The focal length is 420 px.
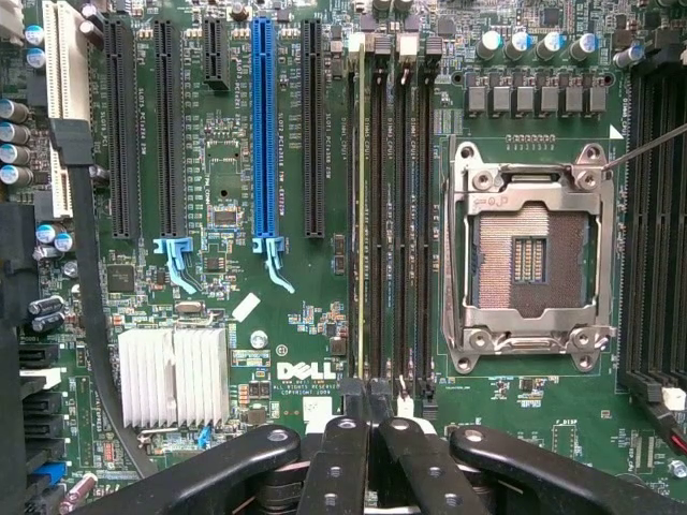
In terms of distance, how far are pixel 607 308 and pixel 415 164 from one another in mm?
109

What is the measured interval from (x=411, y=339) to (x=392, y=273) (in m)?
0.031

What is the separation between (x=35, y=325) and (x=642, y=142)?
0.275 meters

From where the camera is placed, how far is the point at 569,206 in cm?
18.3

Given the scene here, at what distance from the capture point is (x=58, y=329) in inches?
7.52

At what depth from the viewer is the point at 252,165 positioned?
18.6 centimetres

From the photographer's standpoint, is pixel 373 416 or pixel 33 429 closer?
pixel 373 416

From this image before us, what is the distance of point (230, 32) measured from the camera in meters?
0.182

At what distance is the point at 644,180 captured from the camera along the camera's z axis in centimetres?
18.4

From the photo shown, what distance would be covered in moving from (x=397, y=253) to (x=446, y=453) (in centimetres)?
10.3

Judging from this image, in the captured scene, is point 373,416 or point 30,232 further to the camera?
point 30,232

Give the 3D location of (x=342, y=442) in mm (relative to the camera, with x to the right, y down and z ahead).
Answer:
(0, 42, 99)

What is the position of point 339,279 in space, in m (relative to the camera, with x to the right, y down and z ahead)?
(-0.001, 0.007, 0.190)

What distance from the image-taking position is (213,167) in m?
0.186

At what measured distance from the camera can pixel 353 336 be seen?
189 mm

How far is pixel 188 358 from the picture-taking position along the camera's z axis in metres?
0.183

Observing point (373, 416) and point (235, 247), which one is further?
point (235, 247)

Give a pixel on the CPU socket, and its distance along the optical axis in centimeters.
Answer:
(530,258), 18.8 centimeters

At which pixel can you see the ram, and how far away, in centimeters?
[361,214], 17.8 centimeters
